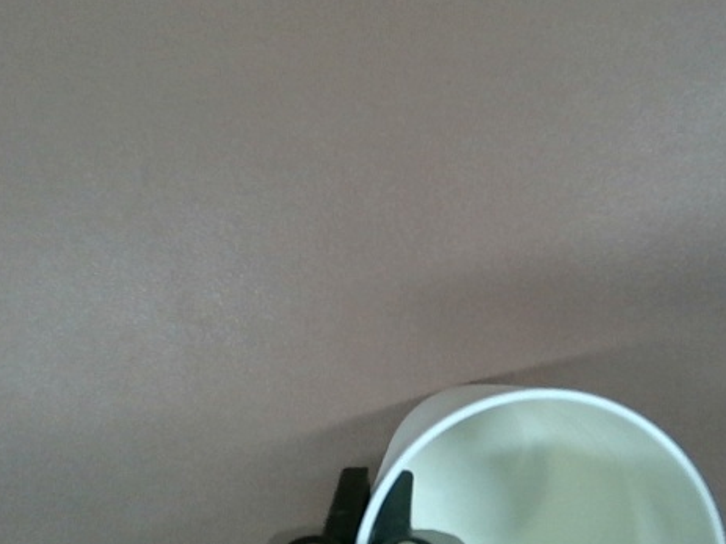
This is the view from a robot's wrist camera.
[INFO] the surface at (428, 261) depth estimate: 20.1 cm.
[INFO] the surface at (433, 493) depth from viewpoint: 19.3 cm.
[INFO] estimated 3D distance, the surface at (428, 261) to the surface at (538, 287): 3.7 cm.
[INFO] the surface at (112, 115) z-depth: 21.3 cm.
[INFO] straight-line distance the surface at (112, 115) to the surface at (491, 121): 12.7 cm.
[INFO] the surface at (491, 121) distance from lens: 20.1 cm.
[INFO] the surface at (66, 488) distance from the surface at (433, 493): 12.3 cm.
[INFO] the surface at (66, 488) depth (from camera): 20.8 cm.
